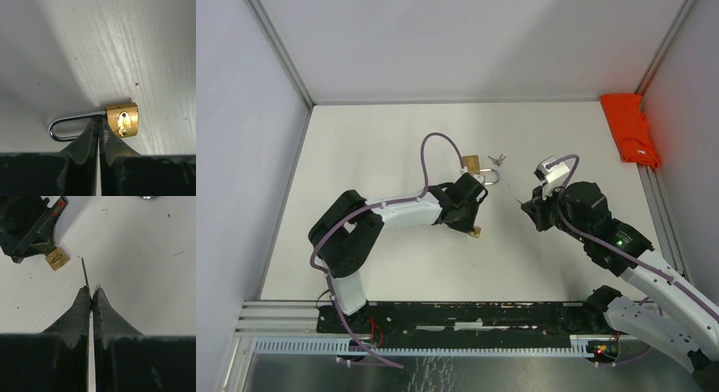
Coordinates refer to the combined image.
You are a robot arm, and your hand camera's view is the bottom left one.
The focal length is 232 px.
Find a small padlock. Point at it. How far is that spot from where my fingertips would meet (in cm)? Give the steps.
Where the fingertips would meet: at (91, 292), depth ~ 15.0 cm
Small padlock: at (57, 259), depth ~ 35.9 cm
Forward = object depth - fingertip depth = 35.9 - 15.0 = 20.9 cm
Right of the fingertips ~ -5.6 cm
Down from the fingertips ~ -2.8 cm
Total distance = sqrt(forward**2 + right**2 + down**2) = sqrt(20.9**2 + (-5.6)**2 + (-2.8)**2) = 21.8 cm
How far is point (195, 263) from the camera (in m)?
0.348
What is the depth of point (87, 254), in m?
0.368
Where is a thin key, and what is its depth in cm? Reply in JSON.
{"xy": [84, 271], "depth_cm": 36.2}
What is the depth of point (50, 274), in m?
0.366
